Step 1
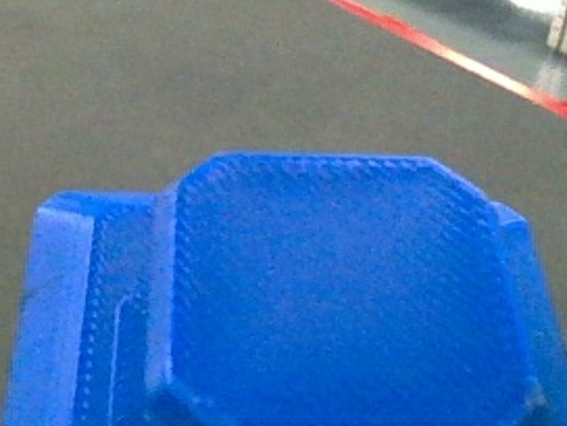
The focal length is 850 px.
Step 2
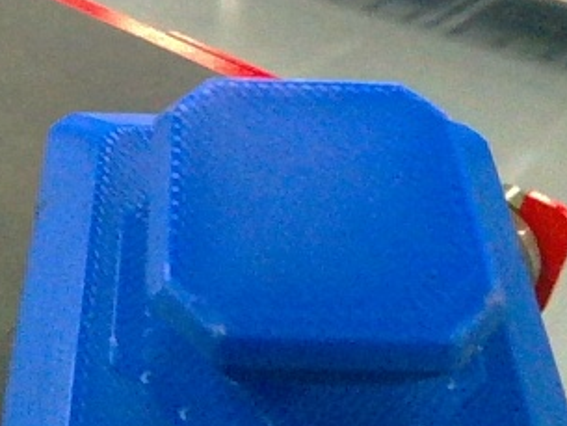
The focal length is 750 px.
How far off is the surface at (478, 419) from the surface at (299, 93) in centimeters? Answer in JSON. {"answer_cm": 3.3}
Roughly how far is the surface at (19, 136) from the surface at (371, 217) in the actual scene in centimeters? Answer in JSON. {"answer_cm": 51.1}
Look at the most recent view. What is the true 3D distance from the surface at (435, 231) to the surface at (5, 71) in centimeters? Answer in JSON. {"answer_cm": 61.8}
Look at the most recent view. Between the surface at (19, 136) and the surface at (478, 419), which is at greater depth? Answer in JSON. {"answer": "surface at (19, 136)"}
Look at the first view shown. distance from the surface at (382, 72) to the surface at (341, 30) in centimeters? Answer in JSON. {"answer_cm": 12.6}
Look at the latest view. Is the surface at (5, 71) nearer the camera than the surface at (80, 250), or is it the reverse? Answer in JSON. {"answer": "surface at (80, 250)"}
